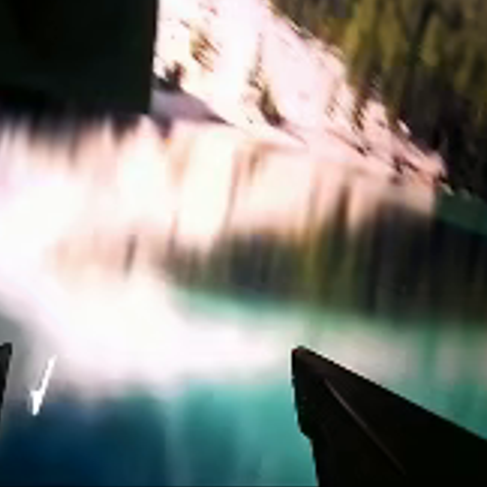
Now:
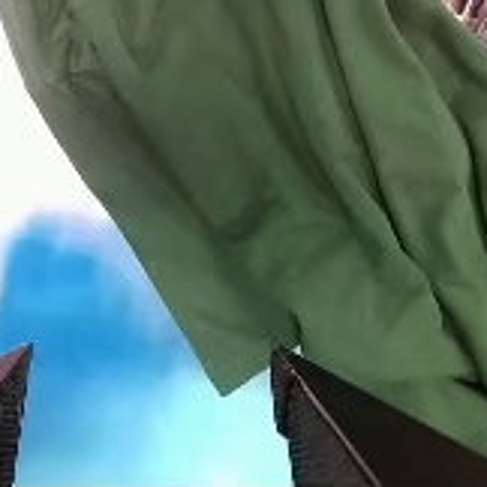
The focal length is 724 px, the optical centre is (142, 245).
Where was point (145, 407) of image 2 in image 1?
out of view
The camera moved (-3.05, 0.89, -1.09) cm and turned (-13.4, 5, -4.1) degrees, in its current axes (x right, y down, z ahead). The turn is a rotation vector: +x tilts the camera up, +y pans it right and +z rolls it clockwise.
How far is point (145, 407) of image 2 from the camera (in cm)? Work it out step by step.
Match in image 1: out of view, so can't triangulate
Depth ≈ 45.8 cm
